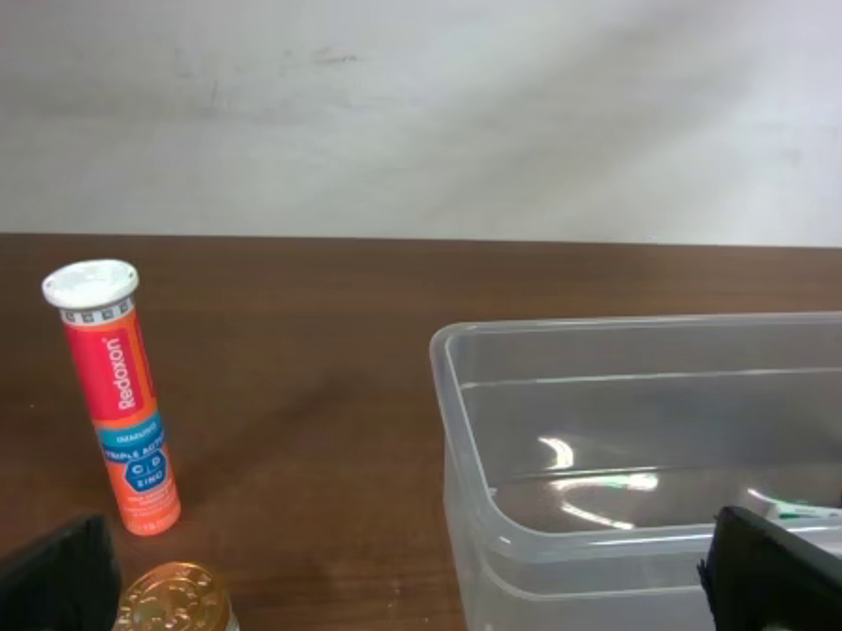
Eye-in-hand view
Input: If arms enter from the left and right edges of the photo and the nearer arm always does the grasp, should the right arm take the container near (624, 419)?
Output: Yes
Input: If this photo were cut into a left photo and a right photo, which one, right or left, would the gold-capped jar near (176, 624) mostly be missing from?
Output: Right
